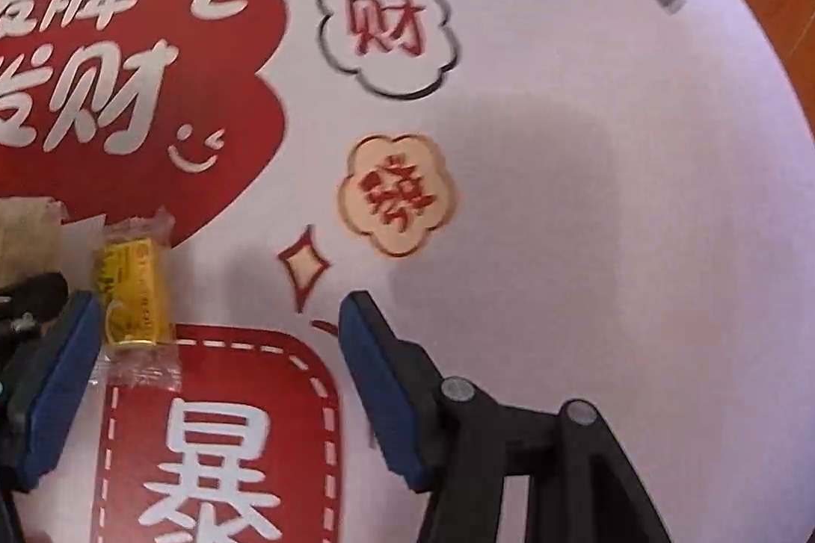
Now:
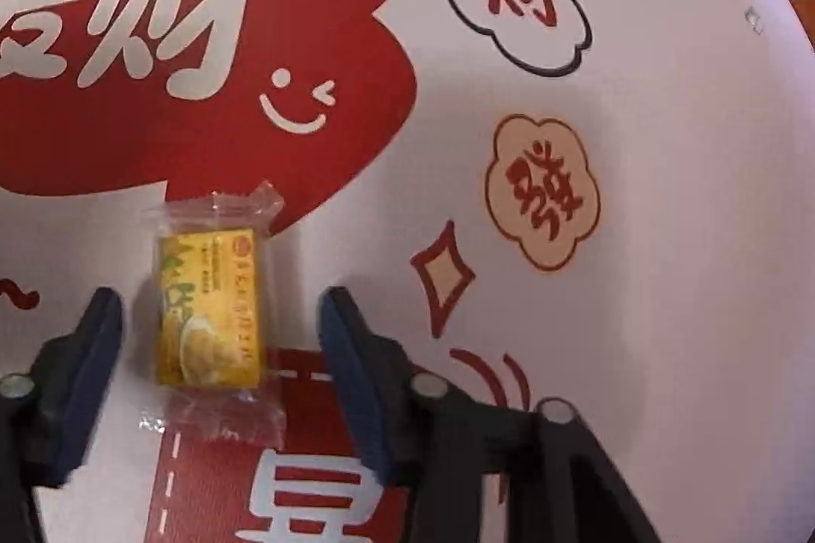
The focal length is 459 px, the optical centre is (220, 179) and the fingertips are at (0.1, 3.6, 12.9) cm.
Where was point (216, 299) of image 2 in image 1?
[127, 286]
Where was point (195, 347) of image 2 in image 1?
[115, 319]
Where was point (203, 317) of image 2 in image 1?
[119, 299]
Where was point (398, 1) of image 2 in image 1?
[279, 58]
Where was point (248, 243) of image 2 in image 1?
[147, 247]
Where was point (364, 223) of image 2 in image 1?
[242, 232]
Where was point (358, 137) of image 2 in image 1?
[239, 169]
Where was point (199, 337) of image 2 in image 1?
[117, 312]
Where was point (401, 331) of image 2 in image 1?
[269, 309]
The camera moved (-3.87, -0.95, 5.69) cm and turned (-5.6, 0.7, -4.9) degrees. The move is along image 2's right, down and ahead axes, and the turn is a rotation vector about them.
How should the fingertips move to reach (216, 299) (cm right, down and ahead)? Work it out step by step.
In image 1: (127, 286)
Lens distortion: small
Without the rotation = (127, 286) rotated by (5.6, -0.7, 4.9) degrees = (116, 231)
Parallax in x = 116 - 216 = -100 px
Pixels from centre = 116 - 220 = -104 px
Depth = (focal length · move right - pixels from centre · move ahead) / parallax = (459 · (-3.87) - (-104) · 5.69) / (-100) = (-1776.33 - (-591.76)) / (-100) = -1184.57 / (-100) = 11.8 cm
Right of the camera = (x - centre x) · depth / focal length = (216 - 220) · 11.8 / 459 = -0.1 cm
Down from the camera = (y - centre y) · depth / focal length = (299 - 179) · 11.8 / 459 = 3.1 cm
From the fingertips = (right, down, depth) - fingertips = (-0.1, 3.1, 11.8) - (0.1, 3.6, 12.9) = (-0.2, -0.5, -1.1) cm
Between the fingers? yes
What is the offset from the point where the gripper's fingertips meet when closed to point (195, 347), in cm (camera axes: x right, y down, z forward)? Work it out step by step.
In image 1: (115, 319)
Lens distortion: too large to triangulate
Estimated depth ≈ 10.9 cm
Right of the camera ≈ -0.6 cm
Down from the camera ≈ 4.2 cm
From the fingertips = (right, down, depth) - fingertips = (-0.6, 4.2, 10.9) - (0.1, 3.6, 12.9) = (-0.7, 0.6, -2.0) cm
Between the fingers? yes
